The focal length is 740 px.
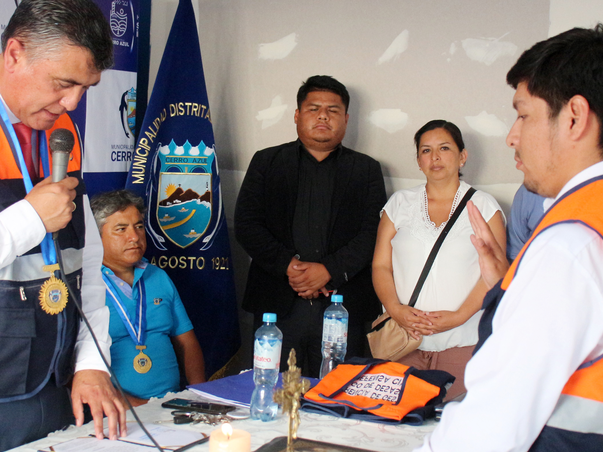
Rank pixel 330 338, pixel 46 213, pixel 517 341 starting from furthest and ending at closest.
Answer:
pixel 330 338, pixel 46 213, pixel 517 341

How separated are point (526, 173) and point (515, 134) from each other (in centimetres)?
8

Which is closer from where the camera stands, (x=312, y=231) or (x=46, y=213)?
(x=46, y=213)

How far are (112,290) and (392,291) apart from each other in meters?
1.20

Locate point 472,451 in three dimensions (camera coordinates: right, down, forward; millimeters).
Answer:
(272, 359, 1184)

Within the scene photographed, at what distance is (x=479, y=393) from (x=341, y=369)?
1064 millimetres

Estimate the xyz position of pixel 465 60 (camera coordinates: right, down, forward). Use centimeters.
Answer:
(82, -83, 373)

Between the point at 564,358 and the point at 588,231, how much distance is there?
0.20 metres

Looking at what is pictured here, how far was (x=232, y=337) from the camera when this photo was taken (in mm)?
3869

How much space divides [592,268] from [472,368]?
0.81 feet

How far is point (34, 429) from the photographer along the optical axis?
172 centimetres

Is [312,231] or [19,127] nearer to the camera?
[19,127]

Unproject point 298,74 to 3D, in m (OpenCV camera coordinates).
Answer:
(-0.02, -0.84, 4.14)

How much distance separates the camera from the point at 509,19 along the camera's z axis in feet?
11.9

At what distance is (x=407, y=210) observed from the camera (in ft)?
11.0

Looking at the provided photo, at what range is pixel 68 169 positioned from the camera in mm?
1887

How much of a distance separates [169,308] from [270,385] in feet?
4.30

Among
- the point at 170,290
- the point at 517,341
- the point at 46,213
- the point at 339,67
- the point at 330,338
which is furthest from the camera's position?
the point at 339,67

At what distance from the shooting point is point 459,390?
278 centimetres

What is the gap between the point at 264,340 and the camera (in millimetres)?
2040

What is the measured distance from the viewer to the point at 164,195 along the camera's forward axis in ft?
12.3

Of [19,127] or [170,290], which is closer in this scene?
[19,127]

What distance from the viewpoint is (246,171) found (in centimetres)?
389
